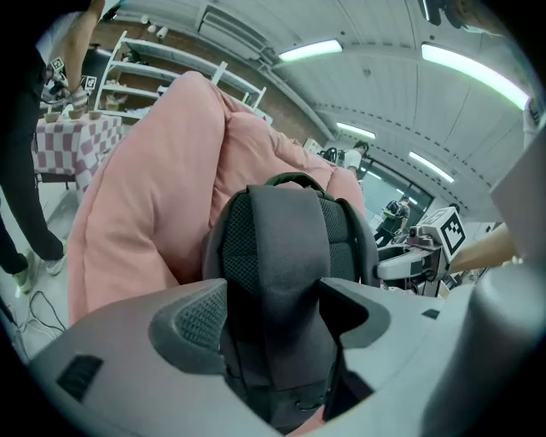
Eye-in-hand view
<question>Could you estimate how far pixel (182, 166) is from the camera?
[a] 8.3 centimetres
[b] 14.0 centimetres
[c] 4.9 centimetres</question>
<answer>b</answer>
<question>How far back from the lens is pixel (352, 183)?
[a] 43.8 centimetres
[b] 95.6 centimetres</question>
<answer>a</answer>
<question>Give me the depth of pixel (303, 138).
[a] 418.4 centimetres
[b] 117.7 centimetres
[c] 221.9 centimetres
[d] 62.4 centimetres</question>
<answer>a</answer>
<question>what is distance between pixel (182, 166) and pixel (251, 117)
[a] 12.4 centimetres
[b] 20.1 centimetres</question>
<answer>b</answer>
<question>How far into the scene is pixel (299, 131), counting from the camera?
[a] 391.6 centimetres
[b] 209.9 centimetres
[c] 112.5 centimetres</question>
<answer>a</answer>
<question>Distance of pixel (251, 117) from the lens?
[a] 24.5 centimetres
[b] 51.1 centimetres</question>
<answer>a</answer>
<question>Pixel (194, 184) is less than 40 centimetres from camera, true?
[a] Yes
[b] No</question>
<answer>a</answer>
